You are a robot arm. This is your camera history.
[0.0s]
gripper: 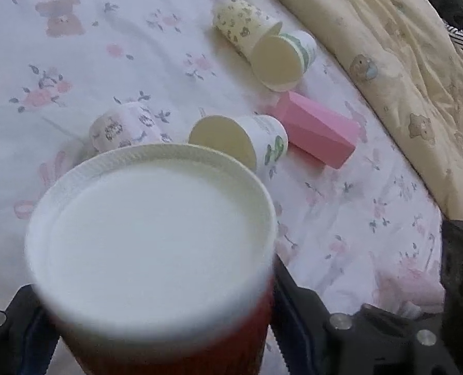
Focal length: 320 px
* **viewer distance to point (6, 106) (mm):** 208
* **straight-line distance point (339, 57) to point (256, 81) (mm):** 201
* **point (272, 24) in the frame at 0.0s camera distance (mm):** 348
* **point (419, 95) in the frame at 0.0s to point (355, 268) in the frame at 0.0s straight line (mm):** 388
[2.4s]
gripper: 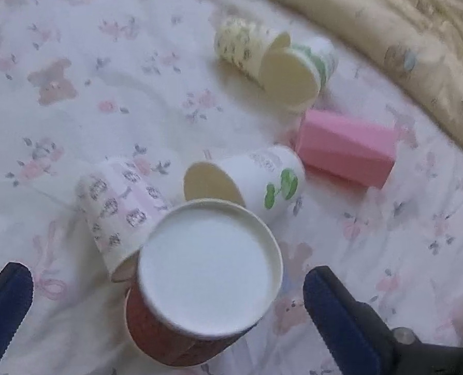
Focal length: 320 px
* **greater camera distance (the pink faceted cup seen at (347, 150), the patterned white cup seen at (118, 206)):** pink faceted cup
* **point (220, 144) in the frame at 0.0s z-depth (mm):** 260
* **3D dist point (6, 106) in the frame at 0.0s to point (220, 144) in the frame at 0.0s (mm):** 183
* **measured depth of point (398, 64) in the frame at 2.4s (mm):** 390
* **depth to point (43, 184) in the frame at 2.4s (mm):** 238
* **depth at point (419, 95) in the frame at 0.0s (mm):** 528
